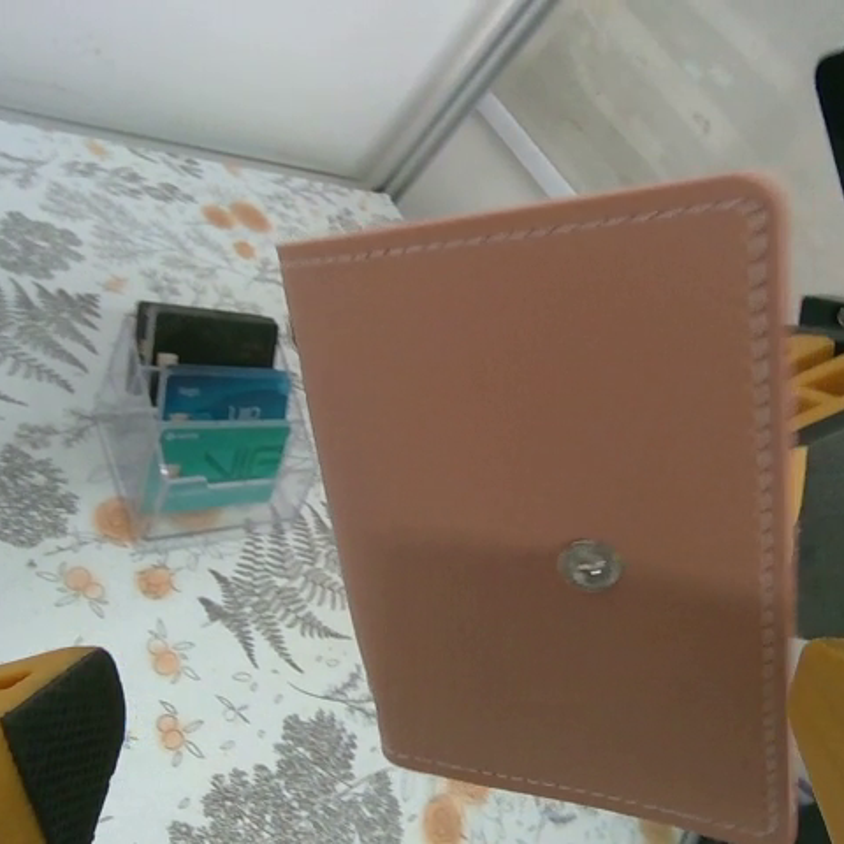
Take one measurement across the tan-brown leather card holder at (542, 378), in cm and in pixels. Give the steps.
Real span ≈ 7.0 cm
Opposite edges: (333, 517), (786, 508)
Span in the image = √((786 − 333)² + (517 − 508)²) = 453 px
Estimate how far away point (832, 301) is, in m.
0.178
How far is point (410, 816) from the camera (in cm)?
38.0
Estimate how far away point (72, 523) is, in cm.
35.7
